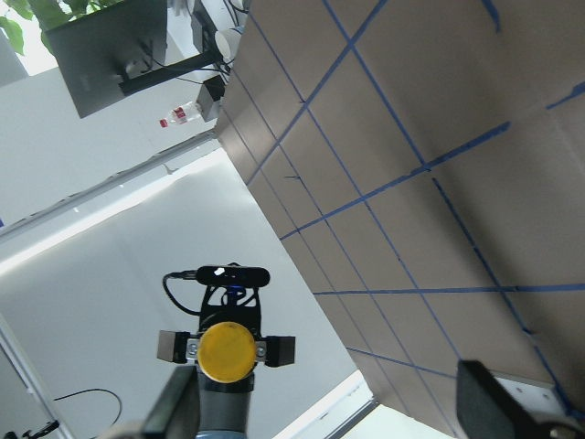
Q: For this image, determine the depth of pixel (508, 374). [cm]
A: 81.5 cm
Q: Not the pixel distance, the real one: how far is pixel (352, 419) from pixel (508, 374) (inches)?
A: 40.8 in
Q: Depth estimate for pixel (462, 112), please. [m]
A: 0.589 m
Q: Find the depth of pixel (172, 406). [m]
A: 0.118 m
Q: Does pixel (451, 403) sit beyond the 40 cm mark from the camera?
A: yes
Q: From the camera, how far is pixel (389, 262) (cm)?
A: 97.9 cm
